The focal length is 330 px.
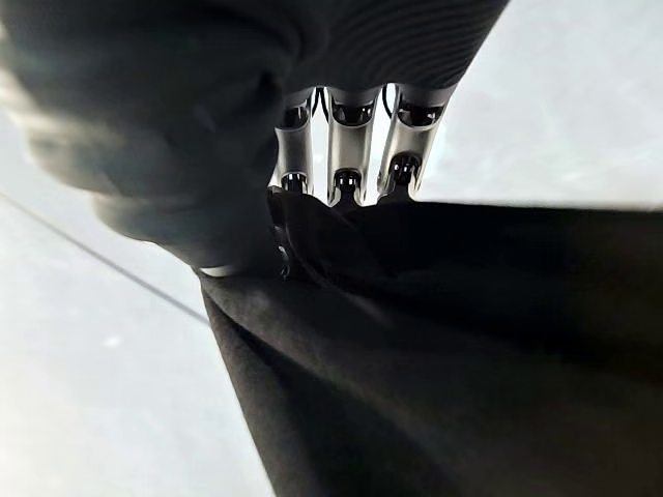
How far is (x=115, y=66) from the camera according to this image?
0.044 metres

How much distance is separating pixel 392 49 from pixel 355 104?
45mm

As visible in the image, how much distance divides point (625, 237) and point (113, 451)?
2.368ft

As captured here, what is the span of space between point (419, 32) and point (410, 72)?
1.5 centimetres

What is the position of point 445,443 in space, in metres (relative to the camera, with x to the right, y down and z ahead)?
(0.024, 0.034, 0.060)

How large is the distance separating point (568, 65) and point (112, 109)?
0.511 m

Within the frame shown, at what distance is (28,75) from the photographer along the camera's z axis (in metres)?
0.044

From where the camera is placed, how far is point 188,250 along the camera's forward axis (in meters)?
0.074

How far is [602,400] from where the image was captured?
0.197ft

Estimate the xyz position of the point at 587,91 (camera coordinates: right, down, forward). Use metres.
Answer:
(0.315, -0.198, 0.376)

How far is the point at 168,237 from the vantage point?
0.069 meters

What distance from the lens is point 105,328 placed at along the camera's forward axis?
0.549 metres

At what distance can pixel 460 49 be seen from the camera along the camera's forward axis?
0.259 feet

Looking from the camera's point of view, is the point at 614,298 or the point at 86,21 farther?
the point at 614,298

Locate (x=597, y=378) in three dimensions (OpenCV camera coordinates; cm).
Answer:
(5.5, 2.3, 6.4)

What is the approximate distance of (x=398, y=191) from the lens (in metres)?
0.134

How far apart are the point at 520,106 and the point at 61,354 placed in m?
0.798

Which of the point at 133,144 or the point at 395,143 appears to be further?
the point at 395,143

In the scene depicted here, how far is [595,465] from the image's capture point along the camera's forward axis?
53 millimetres

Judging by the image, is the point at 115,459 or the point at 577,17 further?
the point at 115,459

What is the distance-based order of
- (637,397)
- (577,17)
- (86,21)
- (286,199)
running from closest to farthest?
(86,21), (637,397), (286,199), (577,17)

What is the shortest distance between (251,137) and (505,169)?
0.429 metres

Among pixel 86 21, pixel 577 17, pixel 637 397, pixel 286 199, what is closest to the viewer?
pixel 86 21
